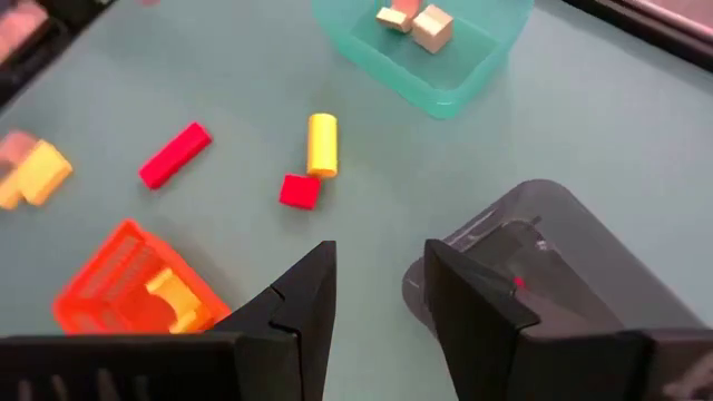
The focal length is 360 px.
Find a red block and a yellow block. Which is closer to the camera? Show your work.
Red block: pixel (186, 145), depth: about 41.8 cm
Yellow block: pixel (323, 160), depth: about 35.9 cm
Depths: 35.9 < 41.8
Answer: yellow block
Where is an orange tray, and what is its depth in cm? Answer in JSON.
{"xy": [105, 304], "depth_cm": 38.0}
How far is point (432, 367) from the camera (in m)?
0.31
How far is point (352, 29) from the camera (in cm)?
42.8
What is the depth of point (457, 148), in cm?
36.1
